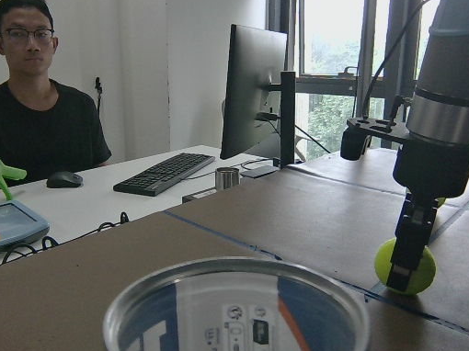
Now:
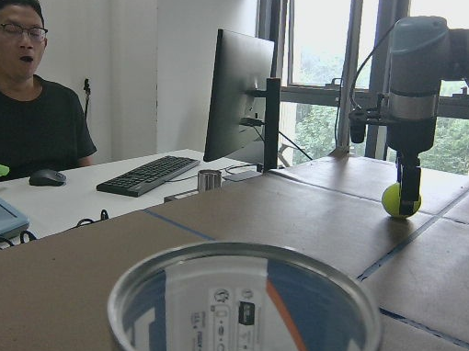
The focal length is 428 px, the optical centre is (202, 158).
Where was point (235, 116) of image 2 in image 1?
[251, 111]
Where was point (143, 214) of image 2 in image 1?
[163, 215]
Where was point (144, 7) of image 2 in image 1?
[153, 4]
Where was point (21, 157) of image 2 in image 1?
[38, 160]
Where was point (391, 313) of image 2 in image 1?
[424, 314]
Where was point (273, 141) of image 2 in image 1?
[289, 136]
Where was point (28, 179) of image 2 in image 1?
[45, 182]
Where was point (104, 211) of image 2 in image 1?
[124, 214]
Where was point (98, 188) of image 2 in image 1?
[115, 189]
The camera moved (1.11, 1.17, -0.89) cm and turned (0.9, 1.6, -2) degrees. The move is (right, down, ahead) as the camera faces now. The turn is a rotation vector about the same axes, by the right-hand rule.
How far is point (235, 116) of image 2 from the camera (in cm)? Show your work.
Same point in image 1: (251, 111)
Lens distortion: small
Corrected for the turn = (251, 111) rotated by (-0.9, -1.6, 2) degrees = (240, 119)
Disparity in x = 240 − 235 = 5 px, too small to triangulate
Depth by eye ≈ 115.4 cm
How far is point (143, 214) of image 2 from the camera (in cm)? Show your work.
Same point in image 1: (163, 215)
Lens distortion: small
Corrected for the turn = (163, 215) rotated by (-0.9, -1.6, 2) degrees = (149, 220)
Disparity in x = 149 − 143 = 6 px, too small to triangulate
Depth by eye ≈ 77.8 cm
